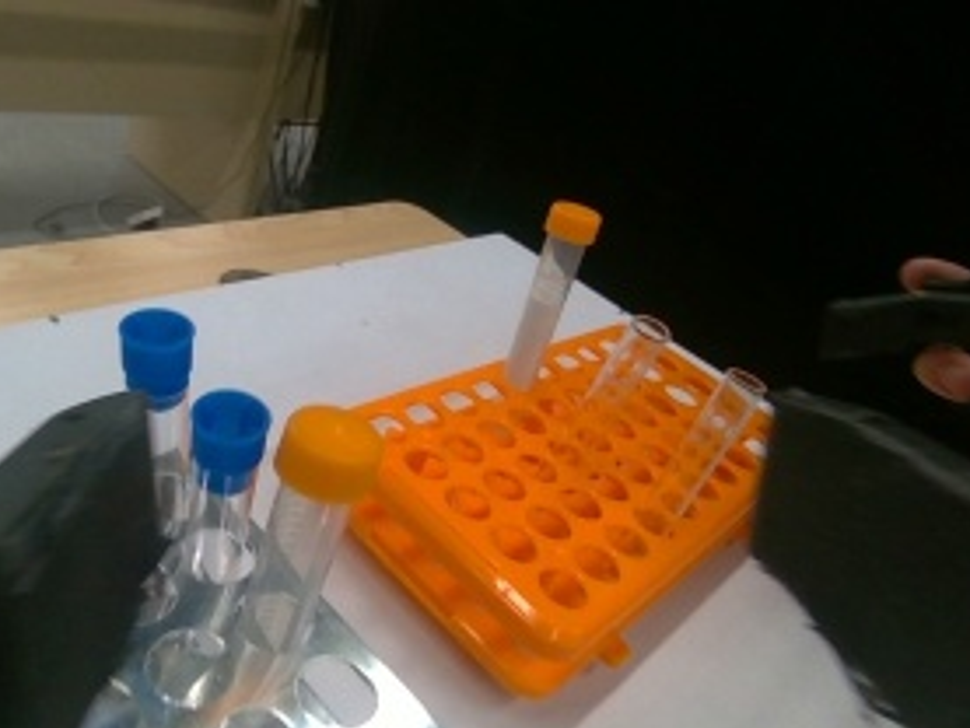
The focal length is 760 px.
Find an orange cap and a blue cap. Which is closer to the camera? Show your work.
Orange cap: at (330, 453), depth: about 14.9 cm
Blue cap: at (159, 330), depth: about 16.9 cm
Comparison: 14.9 < 16.9
Closer: orange cap
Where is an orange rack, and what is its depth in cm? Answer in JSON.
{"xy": [509, 519], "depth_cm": 27.5}
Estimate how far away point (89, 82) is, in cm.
151.8
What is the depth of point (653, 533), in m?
0.31
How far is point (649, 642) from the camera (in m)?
0.32
